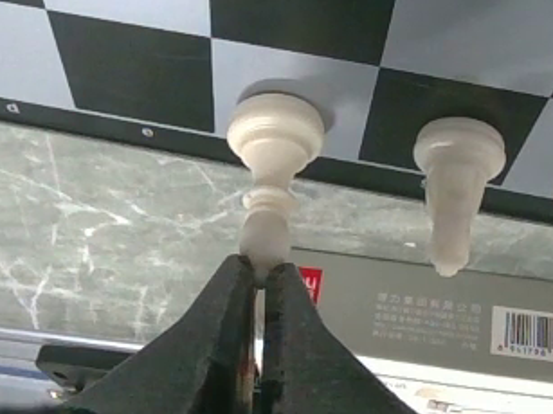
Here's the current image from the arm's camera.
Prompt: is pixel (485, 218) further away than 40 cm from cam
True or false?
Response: false

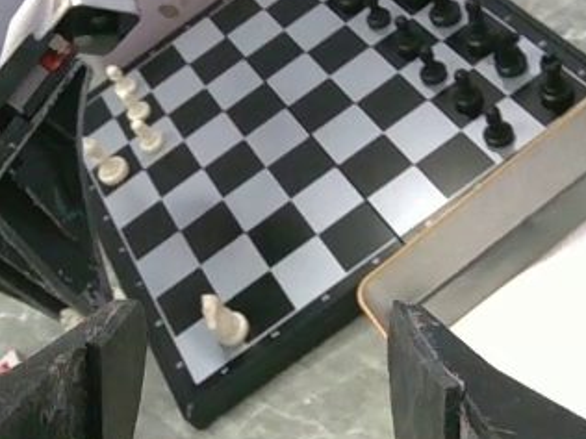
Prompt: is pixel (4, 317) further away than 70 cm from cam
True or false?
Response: false

